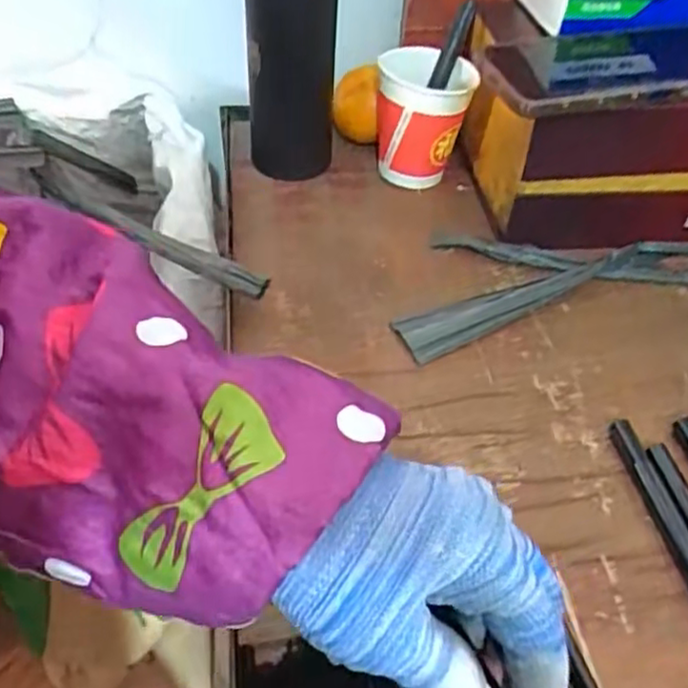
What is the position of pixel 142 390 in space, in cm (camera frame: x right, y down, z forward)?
(-6.4, 1.5, 22.2)

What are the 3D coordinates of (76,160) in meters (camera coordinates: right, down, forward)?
(-0.205, -0.140, 0.537)

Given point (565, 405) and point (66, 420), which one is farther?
point (565, 405)

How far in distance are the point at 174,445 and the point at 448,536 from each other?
88 millimetres

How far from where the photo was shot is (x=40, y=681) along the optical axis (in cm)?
63.8

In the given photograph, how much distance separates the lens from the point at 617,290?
486mm

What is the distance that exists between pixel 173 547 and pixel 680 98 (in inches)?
15.88

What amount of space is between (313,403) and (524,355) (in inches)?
9.77

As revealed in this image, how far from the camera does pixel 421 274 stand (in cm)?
48.6

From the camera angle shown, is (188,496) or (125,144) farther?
(125,144)

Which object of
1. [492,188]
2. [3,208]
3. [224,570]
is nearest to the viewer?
[224,570]

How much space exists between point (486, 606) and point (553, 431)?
20.5cm

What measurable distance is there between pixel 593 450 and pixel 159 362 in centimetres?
26.5

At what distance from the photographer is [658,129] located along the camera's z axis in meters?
0.451

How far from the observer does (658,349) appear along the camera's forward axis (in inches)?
17.77

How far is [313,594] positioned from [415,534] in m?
0.036

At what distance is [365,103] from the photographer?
0.569 metres

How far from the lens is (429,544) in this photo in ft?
0.679

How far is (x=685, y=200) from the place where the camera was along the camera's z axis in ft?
1.631

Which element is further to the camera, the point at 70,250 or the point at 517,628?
the point at 70,250

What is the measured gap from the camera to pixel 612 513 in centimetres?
36.3

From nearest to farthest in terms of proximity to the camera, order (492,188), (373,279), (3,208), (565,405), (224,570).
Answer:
(224,570) < (3,208) < (565,405) < (373,279) < (492,188)

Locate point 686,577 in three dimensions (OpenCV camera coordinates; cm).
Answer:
(16.6, 11.3, 34.0)
